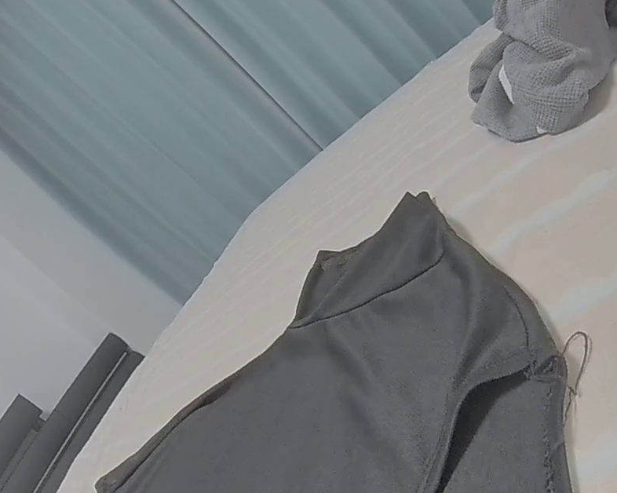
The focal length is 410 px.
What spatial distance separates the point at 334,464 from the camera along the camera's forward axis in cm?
20.0

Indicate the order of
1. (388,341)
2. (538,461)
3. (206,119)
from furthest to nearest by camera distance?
1. (206,119)
2. (388,341)
3. (538,461)

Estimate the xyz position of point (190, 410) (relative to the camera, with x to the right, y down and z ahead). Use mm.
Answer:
(-138, 182, 432)

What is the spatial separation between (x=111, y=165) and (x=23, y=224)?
0.69 m

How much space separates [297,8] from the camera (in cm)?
143.3

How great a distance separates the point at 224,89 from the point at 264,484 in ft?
5.75

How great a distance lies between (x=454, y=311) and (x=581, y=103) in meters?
0.19

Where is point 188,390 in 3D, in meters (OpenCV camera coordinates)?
(-0.172, 0.198, 0.540)

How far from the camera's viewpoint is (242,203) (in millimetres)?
2096

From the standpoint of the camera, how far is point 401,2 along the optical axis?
1.31 metres

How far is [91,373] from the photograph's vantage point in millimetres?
2150

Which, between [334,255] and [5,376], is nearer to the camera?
[334,255]

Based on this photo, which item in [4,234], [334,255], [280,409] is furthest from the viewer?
[4,234]

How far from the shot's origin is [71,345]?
87.26 inches

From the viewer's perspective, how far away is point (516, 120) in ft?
1.09

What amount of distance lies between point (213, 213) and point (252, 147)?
1.669ft

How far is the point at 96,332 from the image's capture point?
2318mm

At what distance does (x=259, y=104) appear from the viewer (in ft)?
5.67

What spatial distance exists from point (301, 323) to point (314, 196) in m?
0.56

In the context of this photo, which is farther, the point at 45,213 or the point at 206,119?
the point at 45,213

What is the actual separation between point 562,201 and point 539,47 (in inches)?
5.63

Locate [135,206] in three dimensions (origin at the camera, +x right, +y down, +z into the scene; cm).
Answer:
(-102.5, -25.6, 235.6)
